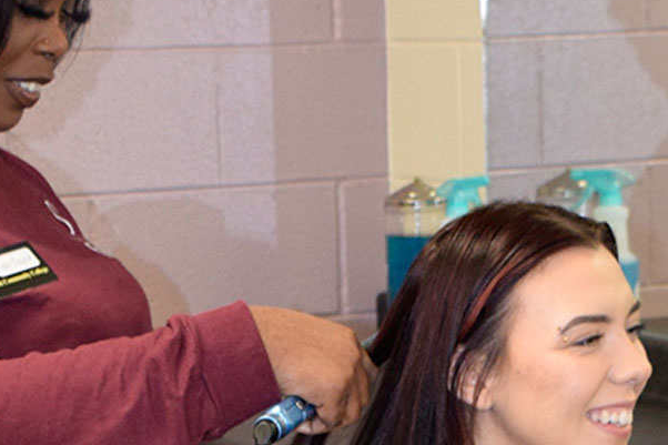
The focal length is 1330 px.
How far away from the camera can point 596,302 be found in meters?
1.35

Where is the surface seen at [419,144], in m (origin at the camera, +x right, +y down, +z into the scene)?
(0.18, -0.16, 2.77)

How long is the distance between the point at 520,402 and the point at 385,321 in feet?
0.54

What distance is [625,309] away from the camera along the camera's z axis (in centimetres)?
138

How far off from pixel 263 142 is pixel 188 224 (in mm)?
228

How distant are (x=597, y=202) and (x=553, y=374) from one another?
3.96 ft

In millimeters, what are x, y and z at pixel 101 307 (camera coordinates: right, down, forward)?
(-230, 84, 1305)

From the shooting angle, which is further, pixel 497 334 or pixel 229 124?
pixel 229 124

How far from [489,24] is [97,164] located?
0.82m

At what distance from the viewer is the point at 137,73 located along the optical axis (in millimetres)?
2594

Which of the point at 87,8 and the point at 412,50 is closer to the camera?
the point at 87,8

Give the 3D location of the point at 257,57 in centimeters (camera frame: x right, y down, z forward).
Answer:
(-15, -33, 269)

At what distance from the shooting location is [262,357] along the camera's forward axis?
102cm

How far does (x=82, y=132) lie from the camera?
256cm

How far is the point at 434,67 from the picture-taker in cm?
273

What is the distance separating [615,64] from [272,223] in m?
0.74

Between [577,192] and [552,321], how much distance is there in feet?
4.05

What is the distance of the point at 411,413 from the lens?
53.6 inches

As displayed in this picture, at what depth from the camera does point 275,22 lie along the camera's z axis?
2.70 metres

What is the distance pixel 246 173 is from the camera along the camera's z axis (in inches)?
106
